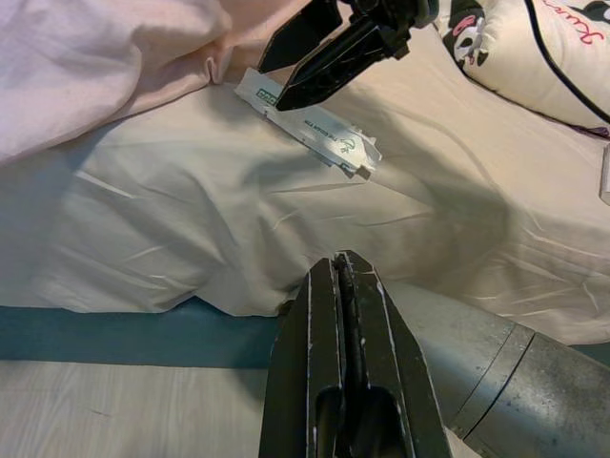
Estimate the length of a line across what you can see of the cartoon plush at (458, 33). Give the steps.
Physical size ≈ 6.3 cm
Edge pixels: (445, 35), (482, 32)
Size in the image = √((482 - 445)² + (35 - 32)²) = 37 px
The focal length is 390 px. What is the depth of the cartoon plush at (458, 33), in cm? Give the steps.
Distance = focal length × physical size / size in the image = 390 × 6.3 / 37 = 66.4 cm
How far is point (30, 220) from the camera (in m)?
0.336
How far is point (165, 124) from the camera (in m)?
0.329
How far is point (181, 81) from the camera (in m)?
0.347
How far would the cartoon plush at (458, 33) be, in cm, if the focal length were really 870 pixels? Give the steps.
Distance = focal length × physical size / size in the image = 870 × 6.3 / 37 = 148.1 cm
